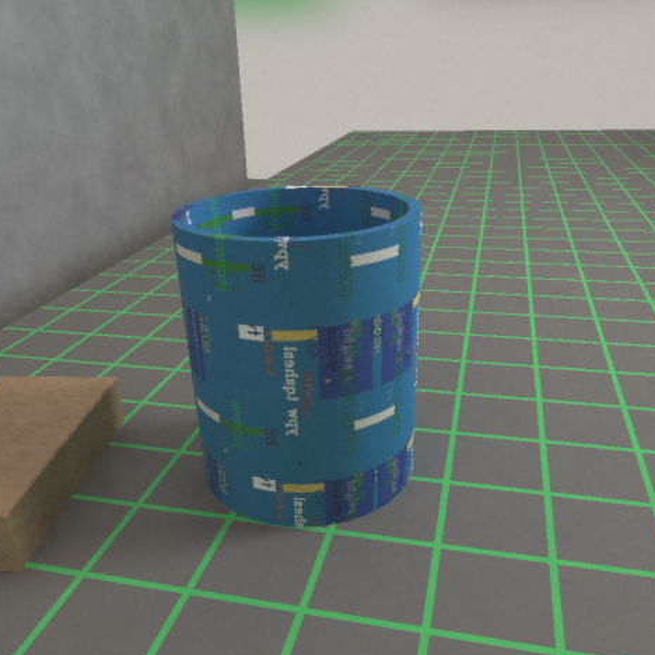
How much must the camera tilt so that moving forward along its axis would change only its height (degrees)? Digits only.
68

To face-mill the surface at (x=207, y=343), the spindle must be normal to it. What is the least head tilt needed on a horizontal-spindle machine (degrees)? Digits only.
1

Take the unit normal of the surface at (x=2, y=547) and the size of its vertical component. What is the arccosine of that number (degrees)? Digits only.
90

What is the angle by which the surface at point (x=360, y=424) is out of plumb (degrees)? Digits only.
1

